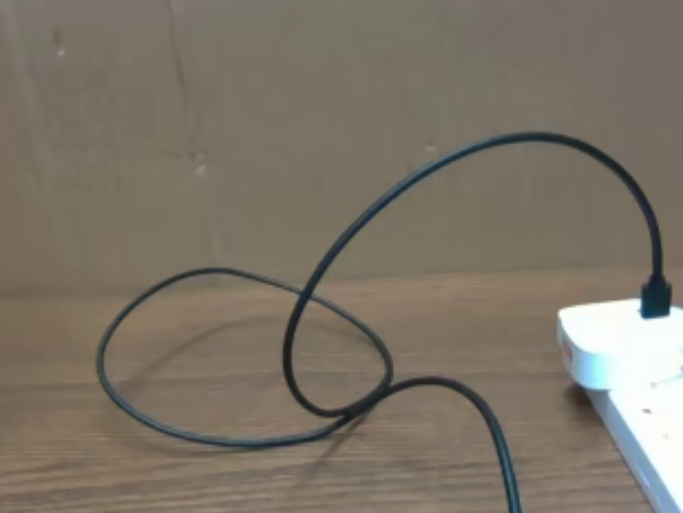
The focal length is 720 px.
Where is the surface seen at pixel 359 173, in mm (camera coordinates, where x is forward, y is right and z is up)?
(594, 13, 66)

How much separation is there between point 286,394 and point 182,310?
172 mm

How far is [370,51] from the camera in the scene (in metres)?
0.56

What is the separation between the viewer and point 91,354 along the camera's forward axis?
1.774 ft

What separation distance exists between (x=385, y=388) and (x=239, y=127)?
0.26 meters

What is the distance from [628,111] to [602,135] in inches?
0.95

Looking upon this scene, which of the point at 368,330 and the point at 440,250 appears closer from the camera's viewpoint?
the point at 368,330

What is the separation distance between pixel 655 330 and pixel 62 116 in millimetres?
477

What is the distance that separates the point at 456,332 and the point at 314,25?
0.829ft

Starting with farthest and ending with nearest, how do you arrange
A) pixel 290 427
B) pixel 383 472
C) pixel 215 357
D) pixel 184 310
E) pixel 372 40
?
pixel 184 310 > pixel 372 40 > pixel 215 357 > pixel 290 427 > pixel 383 472

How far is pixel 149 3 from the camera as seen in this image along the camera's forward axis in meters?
0.56

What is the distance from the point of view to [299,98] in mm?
576

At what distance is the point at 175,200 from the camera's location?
2.024ft

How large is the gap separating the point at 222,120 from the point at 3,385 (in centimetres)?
26.9

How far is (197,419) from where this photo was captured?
446mm

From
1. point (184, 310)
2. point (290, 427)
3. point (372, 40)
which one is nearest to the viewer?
point (290, 427)

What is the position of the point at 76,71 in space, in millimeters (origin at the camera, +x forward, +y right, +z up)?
(583, -219, 152)

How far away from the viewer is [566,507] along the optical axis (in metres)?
0.35

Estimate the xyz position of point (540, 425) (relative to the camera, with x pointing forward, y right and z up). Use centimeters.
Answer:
(41.4, 11.2, -9.7)

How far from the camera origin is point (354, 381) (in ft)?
1.55

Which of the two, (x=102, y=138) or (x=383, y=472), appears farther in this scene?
(x=102, y=138)

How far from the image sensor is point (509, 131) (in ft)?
1.88

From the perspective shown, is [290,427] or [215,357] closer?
[290,427]
